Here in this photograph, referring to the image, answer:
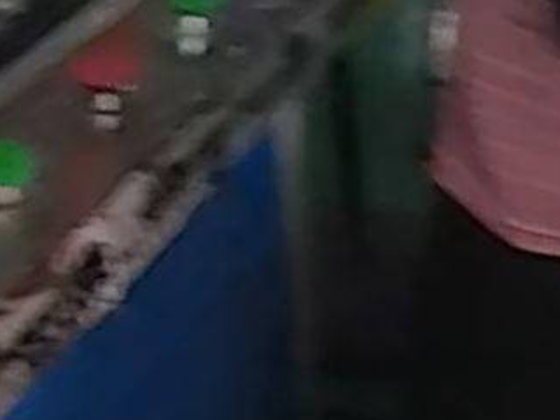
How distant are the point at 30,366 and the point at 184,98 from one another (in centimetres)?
22.3

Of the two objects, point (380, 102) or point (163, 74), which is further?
point (380, 102)

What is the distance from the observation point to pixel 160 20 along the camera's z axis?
0.878m

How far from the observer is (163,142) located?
0.794 m

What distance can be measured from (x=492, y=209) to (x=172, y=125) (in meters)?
0.197

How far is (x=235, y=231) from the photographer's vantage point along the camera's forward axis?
116.9 cm

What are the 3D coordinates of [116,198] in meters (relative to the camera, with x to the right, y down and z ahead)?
(-0.090, -0.006, 0.738)

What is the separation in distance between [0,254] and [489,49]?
0.914ft

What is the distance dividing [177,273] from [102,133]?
0.269 metres

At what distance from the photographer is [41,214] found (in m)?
0.701

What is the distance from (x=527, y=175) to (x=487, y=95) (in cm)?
5.6

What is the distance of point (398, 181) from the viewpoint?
75.00 inches

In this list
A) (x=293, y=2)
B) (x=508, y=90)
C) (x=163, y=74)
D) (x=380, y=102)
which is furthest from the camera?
(x=380, y=102)

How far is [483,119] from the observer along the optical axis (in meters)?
0.762

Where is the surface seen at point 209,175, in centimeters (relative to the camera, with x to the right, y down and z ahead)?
(-4.5, -2.1, 84.6)

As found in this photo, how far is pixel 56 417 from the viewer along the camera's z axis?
91.4 centimetres

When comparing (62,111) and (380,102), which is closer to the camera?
(62,111)

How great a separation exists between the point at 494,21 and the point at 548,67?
37 millimetres

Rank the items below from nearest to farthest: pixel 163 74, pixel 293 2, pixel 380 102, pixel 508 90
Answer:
pixel 508 90 → pixel 163 74 → pixel 293 2 → pixel 380 102

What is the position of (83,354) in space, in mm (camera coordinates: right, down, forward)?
(-135, 99, 918)

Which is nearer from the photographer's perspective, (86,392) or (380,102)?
(86,392)

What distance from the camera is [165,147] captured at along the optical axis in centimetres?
79.4

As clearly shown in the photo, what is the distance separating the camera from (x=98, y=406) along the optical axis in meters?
0.951
